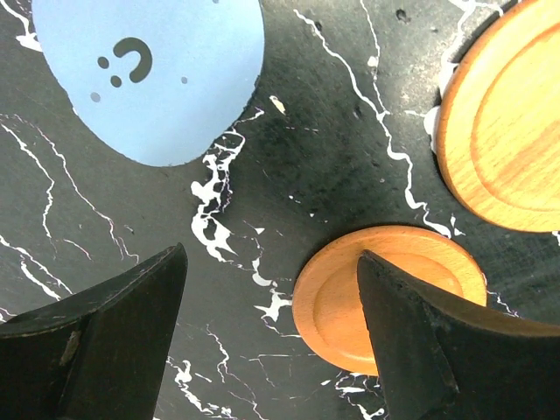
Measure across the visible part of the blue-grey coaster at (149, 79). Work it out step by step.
True size ≈ 7.8 cm
Edge pixels: (59, 83), (255, 83)
Apparent size = 255 - 59 = 196 px
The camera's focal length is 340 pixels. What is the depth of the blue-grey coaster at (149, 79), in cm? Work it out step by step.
Depth = focal length * true size / apparent size = 340 * 7.8 / 196 = 13.5 cm
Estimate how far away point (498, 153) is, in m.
0.12
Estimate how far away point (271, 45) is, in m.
0.12
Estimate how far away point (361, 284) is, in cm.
13.9
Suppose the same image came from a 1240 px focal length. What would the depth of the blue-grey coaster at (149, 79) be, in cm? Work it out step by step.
Depth = focal length * true size / apparent size = 1240 * 7.8 / 196 = 49.3 cm
